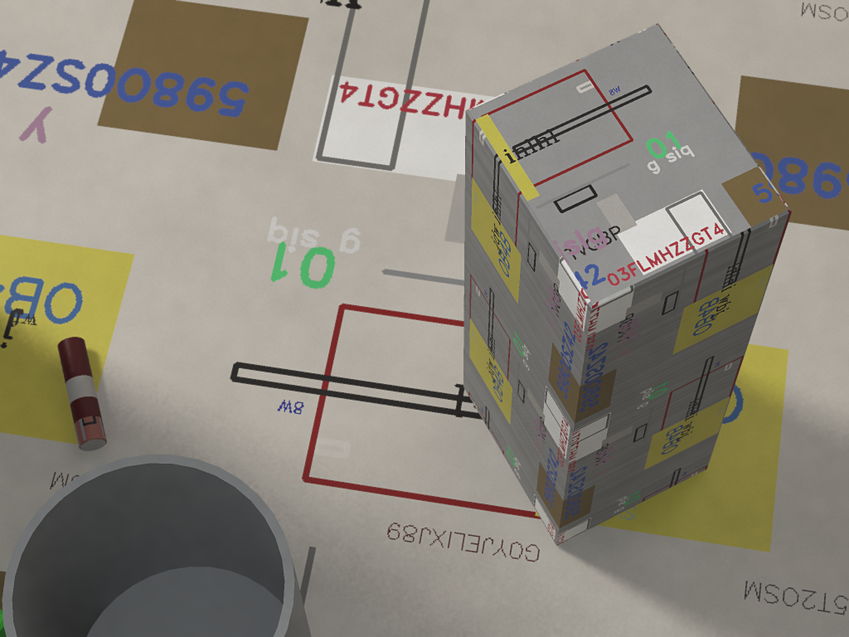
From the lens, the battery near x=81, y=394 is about 68.6 centimetres away.
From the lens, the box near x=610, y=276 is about 49.8 centimetres away.
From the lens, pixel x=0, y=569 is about 66.7 centimetres away.
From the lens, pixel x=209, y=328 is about 70.9 centimetres away.
